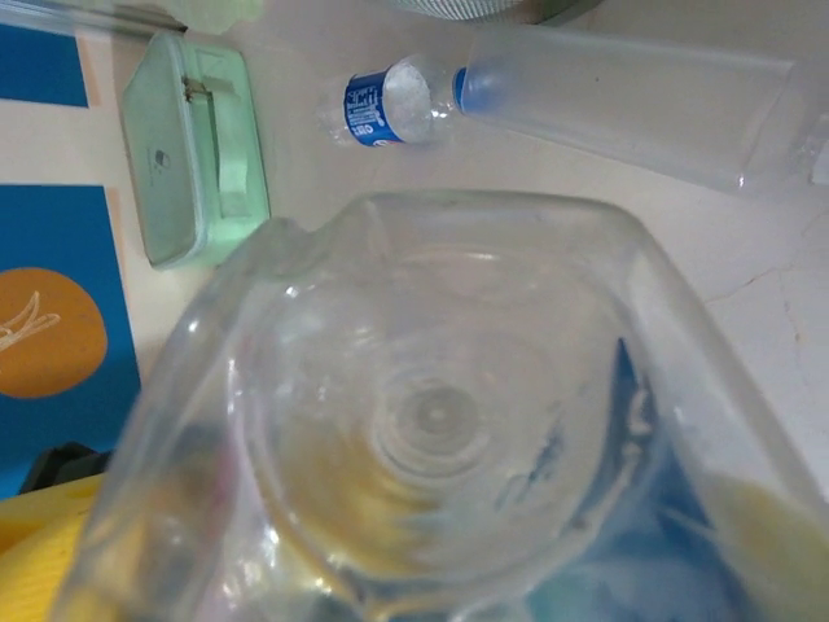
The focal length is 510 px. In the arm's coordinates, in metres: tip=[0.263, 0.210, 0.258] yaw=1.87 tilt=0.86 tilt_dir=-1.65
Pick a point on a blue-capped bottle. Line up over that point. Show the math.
Blue-capped bottle: pixel (404, 103)
Going straight down, the gripper lands at: (769, 318)
Error right in the image ≈ -0.221 m
Error up in the image ≈ 0.130 m
Image right, in the arm's axes = (cos(yaw), sin(yaw)) = (cos(1.87), sin(1.87)) = (-0.295, 0.956)
Image up, in the arm's axes = (-sin(yaw), cos(yaw)) = (-0.956, -0.295)
Move = error right × image right + error up × image up = -0.221 × (-0.295, 0.956) + 0.130 × (-0.956, -0.295) = (-0.059, -0.250) m
Target = tip + move = (0.263, 0.210) + (-0.059, -0.250) = (0.204, -0.040) m
Length of the move = √((-0.059)² + (-0.250)²) = 0.257 m
Lined up before the move (within 0.02 m)? 0.257 ≥ 0.02, so no
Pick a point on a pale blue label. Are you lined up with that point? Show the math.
Pale blue label: pixel (367, 122)
Going straight down, the gripper lands at: (769, 318)
Error right in the image ≈ -0.253 m
Error up in the image ≈ 0.120 m
Image right, in the arm's axes = (cos(yaw), sin(yaw)) = (cos(1.87), sin(1.87)) = (-0.295, 0.956)
Image up, in the arm's axes = (-sin(yaw), cos(yaw)) = (-0.956, -0.295)
Move = error right × image right + error up × image up = -0.253 × (-0.295, 0.956) + 0.120 × (-0.956, -0.295) = (-0.040, -0.277) m
Target = tip + move = (0.263, 0.210) + (-0.040, -0.277) = (0.223, -0.067) m
Length of the move = √((-0.040)² + (-0.277)²) = 0.280 m
Lined up (within 0.02 m)? 0.280 ≥ 0.02, so no
